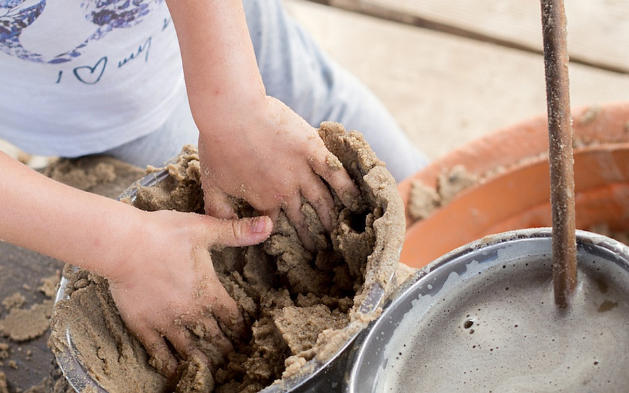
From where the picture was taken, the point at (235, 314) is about 28.0 inches away.
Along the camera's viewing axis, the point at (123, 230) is 26.0 inches out.
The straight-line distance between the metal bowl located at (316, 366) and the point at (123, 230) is 6.2 inches.
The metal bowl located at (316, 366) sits 24.2 inches from the camera.
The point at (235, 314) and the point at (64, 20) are 10.7 inches apart.
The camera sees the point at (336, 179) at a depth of 27.1 inches.
